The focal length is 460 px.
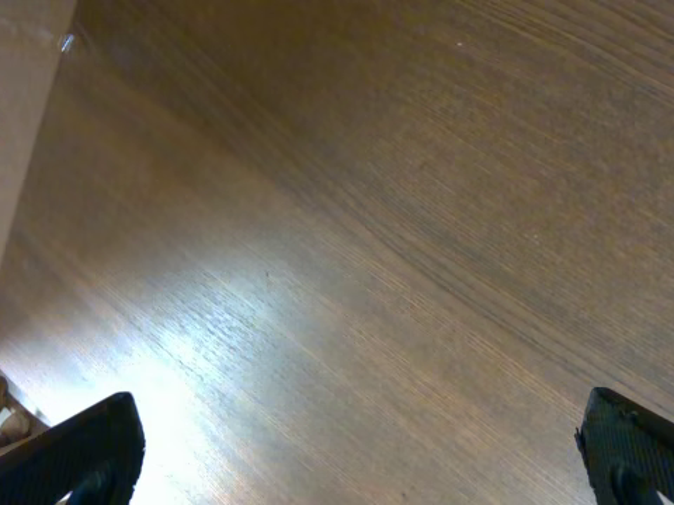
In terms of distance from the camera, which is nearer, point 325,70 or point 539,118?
point 539,118

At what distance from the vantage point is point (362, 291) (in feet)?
1.116

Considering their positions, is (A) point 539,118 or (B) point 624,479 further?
(A) point 539,118

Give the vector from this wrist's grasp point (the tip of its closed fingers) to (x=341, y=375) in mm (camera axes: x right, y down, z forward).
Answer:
(-1, 62, 260)

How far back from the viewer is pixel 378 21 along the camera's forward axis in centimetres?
31.3

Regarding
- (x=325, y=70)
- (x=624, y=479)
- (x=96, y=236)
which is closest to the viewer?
(x=624, y=479)

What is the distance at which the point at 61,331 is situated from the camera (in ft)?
1.636

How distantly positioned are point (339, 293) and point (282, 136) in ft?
0.422

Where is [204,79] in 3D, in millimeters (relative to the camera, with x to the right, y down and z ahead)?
(-109, -143, 382)

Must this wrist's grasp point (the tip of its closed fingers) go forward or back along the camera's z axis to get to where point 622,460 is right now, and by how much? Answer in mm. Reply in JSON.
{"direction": "back", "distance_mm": 17}

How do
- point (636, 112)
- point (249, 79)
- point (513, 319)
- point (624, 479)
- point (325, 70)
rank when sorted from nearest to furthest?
point (624, 479) < point (636, 112) < point (513, 319) < point (325, 70) < point (249, 79)

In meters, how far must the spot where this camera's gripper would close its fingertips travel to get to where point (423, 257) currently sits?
0.231

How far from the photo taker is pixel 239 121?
371mm

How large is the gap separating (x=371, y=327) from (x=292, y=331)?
0.227ft

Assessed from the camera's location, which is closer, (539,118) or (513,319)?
(539,118)

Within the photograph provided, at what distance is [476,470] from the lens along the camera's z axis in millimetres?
317

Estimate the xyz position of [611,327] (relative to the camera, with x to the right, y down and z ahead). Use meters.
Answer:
(0.170, 0.046, 0.270)

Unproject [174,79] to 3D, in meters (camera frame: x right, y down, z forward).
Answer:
(-0.137, -0.147, 0.395)

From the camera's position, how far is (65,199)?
47.1cm

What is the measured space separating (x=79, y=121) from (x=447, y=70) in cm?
35.4

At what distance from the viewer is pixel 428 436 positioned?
0.330 meters

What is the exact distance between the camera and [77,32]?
438 millimetres

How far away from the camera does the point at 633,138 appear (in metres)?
0.254

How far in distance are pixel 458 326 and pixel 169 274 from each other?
10.31 inches

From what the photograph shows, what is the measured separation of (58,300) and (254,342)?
248mm

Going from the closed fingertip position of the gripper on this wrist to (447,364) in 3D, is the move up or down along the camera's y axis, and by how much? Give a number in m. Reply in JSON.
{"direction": "down", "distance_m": 0.045}

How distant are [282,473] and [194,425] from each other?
9.9 cm
